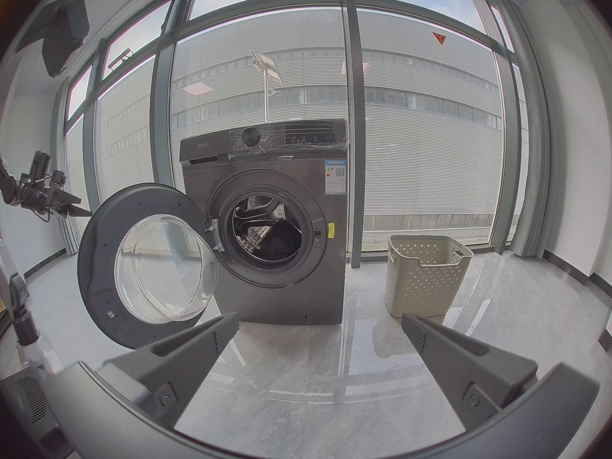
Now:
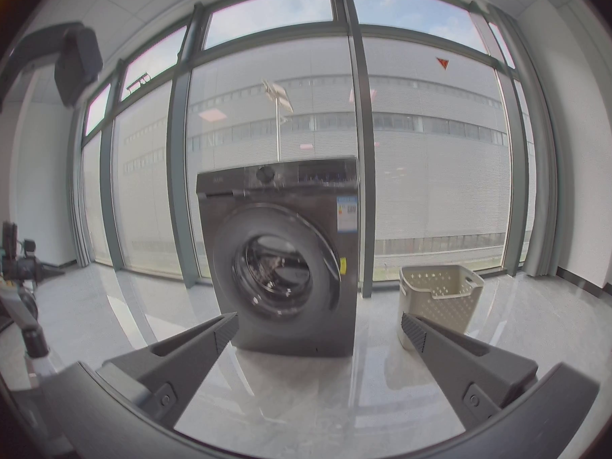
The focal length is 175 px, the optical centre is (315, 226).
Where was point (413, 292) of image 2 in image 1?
[402, 259]
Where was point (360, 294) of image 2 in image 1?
[348, 264]
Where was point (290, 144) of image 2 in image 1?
[279, 118]
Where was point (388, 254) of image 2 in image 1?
[376, 229]
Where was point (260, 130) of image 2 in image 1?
[248, 101]
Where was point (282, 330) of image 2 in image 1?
[272, 299]
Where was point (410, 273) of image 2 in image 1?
[399, 242]
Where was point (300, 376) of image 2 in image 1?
[290, 345]
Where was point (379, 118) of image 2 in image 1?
[371, 93]
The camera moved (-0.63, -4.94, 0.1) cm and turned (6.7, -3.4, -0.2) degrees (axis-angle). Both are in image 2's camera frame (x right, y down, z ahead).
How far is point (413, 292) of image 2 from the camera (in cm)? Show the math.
In image 1: (402, 259)
Lens distortion: too large to triangulate
Depth by eye ≈ 61.7 cm
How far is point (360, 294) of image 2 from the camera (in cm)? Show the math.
In image 1: (348, 264)
Lens distortion: small
With the camera's turn undone = (348, 264) rotated by (-6.7, 3.4, 0.2) degrees = (360, 287)
Shift in y = 287 − 294 = -7 px, too small to triangulate
Depth by eye ≈ 118.7 cm
